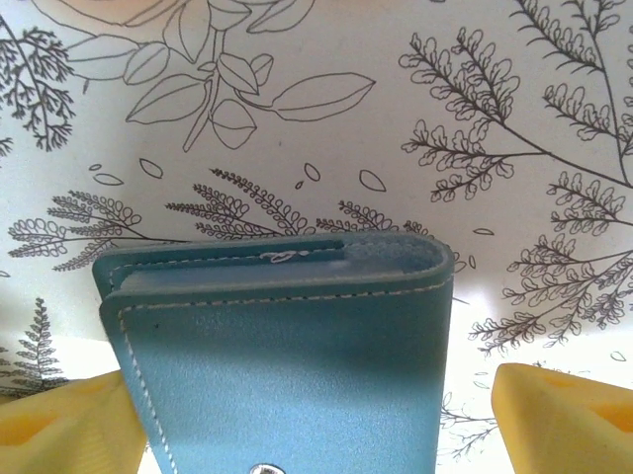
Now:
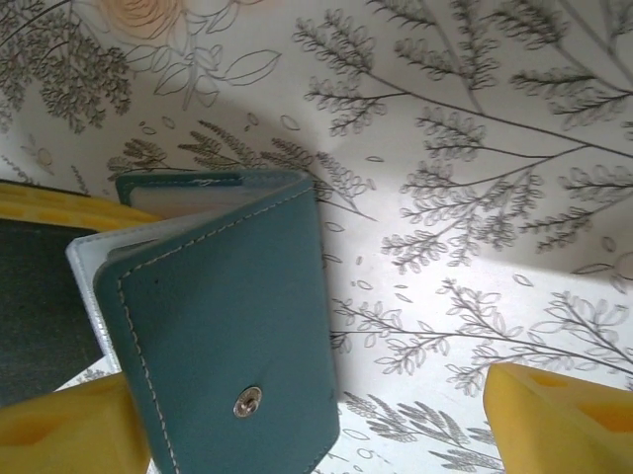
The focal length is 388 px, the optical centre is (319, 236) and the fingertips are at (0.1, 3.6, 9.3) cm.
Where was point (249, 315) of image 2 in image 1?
out of view
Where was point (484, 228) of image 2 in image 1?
[592, 307]
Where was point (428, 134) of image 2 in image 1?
[558, 204]
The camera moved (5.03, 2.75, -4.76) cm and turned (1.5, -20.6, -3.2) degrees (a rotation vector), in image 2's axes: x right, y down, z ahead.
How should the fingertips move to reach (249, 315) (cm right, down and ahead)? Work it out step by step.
Same point in image 1: out of view, so can't triangulate
Estimated depth: about 10.2 cm
Right of the camera = (x - centre x) * depth / focal length = (249 - 319) * 10.2 / 388 = -1.8 cm
Down from the camera = (y - centre y) * depth / focal length = (315 - 236) * 10.2 / 388 = 2.1 cm
Offset = (right, down, depth) - fingertips = (-1.8, 2.1, 10.2) - (0.1, 3.6, 9.3) = (-1.9, -1.5, 0.9) cm
Would closing now pinch that exact spot? maybe
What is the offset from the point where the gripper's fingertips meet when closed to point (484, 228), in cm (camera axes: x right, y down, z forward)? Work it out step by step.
Same point in image 1: (592, 307)
Lens distortion: small
Without the rotation = (592, 307) rotated by (-1.5, 20.6, 3.2) degrees = (884, 380)
Parallax in x = 884 - 484 = 400 px
Pixels from centre = 884 - 319 = 565 px
Depth = (focal length * move right - pixels from centre * move ahead) / parallax = (388 * 5.03 - 565 * (-4.76)) / 400 = (1951.64 - (-2689.4)) / 400 = 4641.04 / 400 = 11.6 cm
Right of the camera = (x - centre x) * depth / focal length = (484 - 319) * 11.6 / 388 = 4.9 cm
Down from the camera = (y - centre y) * depth / focal length = (228 - 236) * 11.6 / 388 = -0.2 cm
Offset = (right, down, depth) - fingertips = (4.9, -0.2, 11.6) - (0.1, 3.6, 9.3) = (4.8, -3.8, 2.3) cm
Would closing now pinch that exact spot? no
